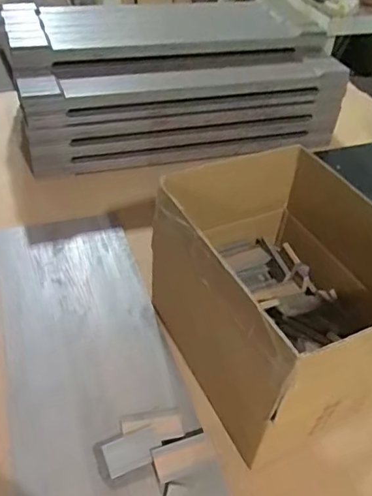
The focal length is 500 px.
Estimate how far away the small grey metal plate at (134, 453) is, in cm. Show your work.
Edges: (105, 463), (160, 439)
True size ≈ 7.4 cm
Apparent size = √((160 − 105)² + (463 − 439)²) = 60 px
Depth = focal length × true size ÷ apparent size = 500 × 7.4 ÷ 60 = 61.7 cm
